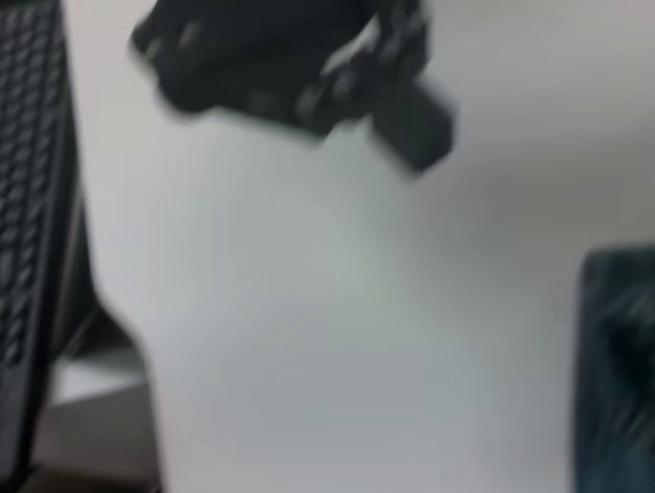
### Find the distance between the point at column 122, row 103 and the camera.
[A] 475 mm
[B] 53 mm
[C] 229 mm
[D] 110 mm
A

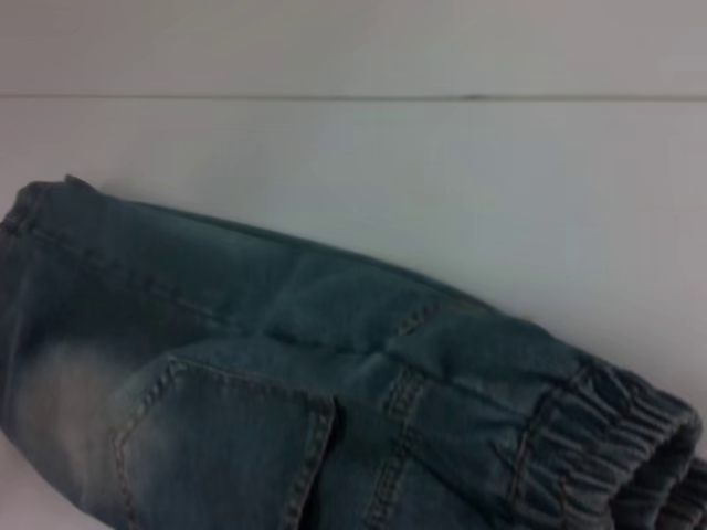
### Find the distance between the point at column 468, row 264 and the camera.
[A] 164 mm
[B] 108 mm
[C] 378 mm
[D] 249 mm
C

